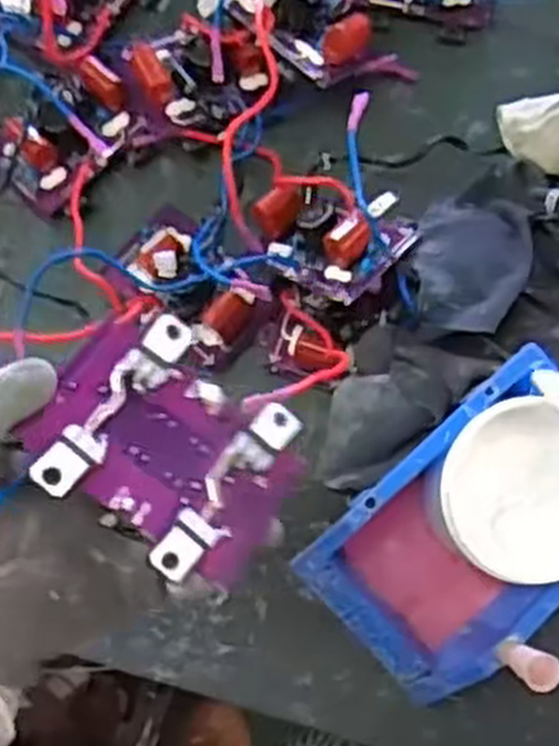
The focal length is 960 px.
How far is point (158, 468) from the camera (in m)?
0.363
